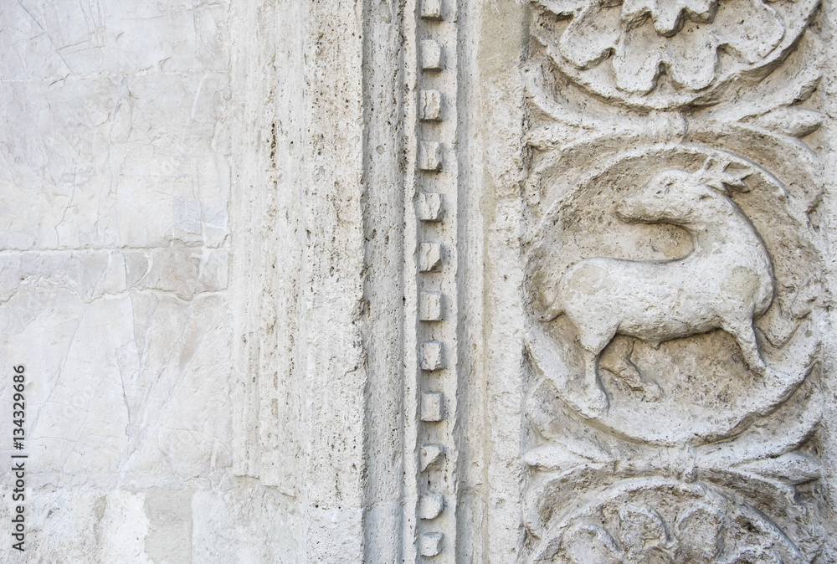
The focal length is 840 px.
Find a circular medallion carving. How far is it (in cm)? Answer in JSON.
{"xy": [674, 295], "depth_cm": 83.0}
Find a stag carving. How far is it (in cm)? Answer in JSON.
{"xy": [676, 282], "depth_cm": 83.2}
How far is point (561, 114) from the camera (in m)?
0.876
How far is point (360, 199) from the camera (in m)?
0.837
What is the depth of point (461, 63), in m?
0.899
